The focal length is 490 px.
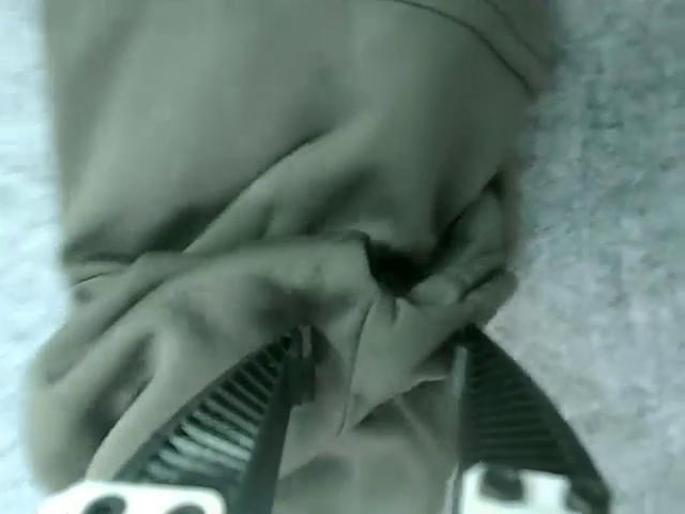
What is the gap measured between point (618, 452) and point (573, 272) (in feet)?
0.19

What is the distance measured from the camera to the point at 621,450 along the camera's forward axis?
0.14m

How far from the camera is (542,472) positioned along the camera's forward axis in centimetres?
7.8

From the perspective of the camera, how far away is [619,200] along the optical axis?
0.12 metres

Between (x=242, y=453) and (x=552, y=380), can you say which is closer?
(x=242, y=453)

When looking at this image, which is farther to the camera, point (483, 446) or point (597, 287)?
point (597, 287)

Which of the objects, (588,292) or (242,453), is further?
(588,292)

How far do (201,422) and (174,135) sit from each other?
0.06 metres

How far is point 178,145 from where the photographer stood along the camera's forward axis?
0.371 ft

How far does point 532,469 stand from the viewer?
7.9cm

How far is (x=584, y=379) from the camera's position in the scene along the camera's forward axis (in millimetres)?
131

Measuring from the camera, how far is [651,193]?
0.377 feet

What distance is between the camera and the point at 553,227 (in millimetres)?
118

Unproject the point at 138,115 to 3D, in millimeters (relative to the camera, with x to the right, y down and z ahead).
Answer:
(-45, -32, 113)

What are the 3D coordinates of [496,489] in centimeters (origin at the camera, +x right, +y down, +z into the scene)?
(2.5, 3.6, 7.5)

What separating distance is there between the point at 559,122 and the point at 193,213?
0.09 m

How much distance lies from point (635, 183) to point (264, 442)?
0.331 feet

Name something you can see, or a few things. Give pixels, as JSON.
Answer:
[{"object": "crumpled dark olive shirt", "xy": [289, 161]}]
